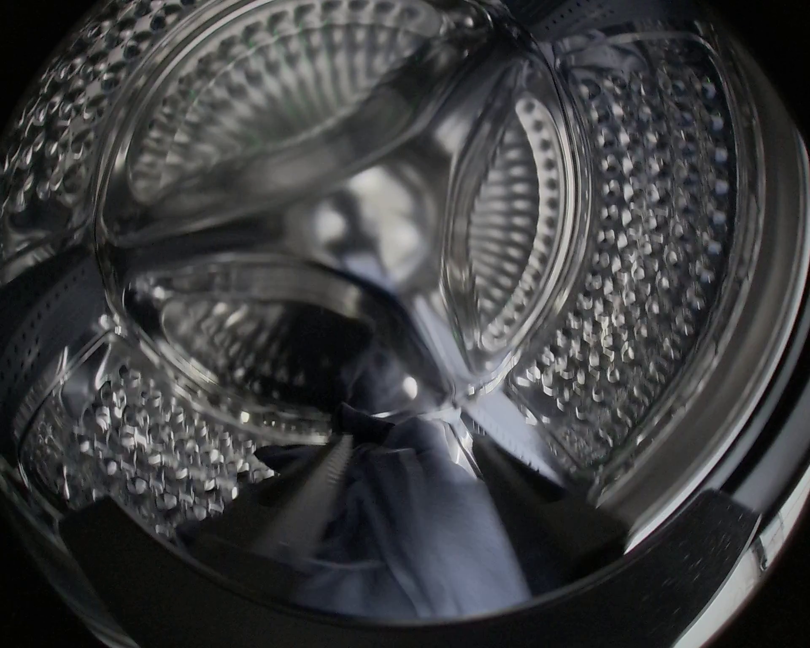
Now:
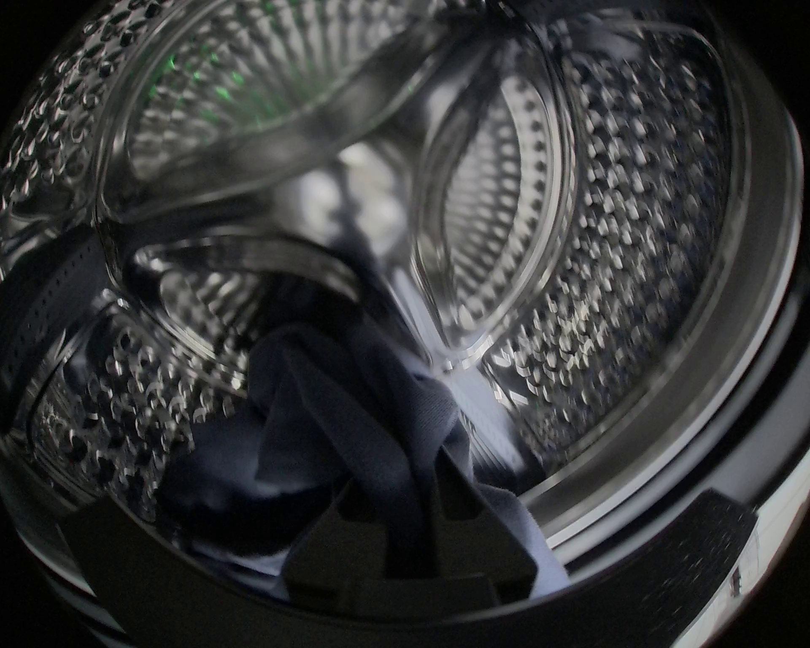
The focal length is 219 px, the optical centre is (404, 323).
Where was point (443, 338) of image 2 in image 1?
[467, 363]
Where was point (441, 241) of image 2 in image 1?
[466, 264]
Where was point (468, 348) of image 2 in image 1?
[493, 372]
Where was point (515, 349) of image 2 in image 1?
[541, 369]
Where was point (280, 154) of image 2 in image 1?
[290, 177]
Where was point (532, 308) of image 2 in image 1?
[554, 326]
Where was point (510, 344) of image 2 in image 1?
[535, 364]
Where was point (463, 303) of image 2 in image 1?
[486, 325]
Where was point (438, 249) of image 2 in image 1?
[463, 272]
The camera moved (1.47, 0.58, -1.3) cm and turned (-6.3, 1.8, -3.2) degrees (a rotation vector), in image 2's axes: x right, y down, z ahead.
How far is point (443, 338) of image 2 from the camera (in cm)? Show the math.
Same point in image 1: (467, 363)
Lens distortion: small
Corrected for the turn = (467, 363) rotated by (6.3, -1.8, 3.2) degrees = (457, 341)
Parallax in x = 457 - 443 = 14 px
Pixels from centre = 457 - 404 = 53 px
Depth = (focal length * move right - pixels from centre * move ahead) / parallax = (219 * 1.47 - 53 * (-1.3)) / 14 = (321.93 - (-68.9)) / 14 = 390.83 / 14 = 27.9 cm
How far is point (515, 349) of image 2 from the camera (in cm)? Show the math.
Same point in image 1: (541, 369)
Lens distortion: too large to triangulate
Depth by eye: about 28.4 cm
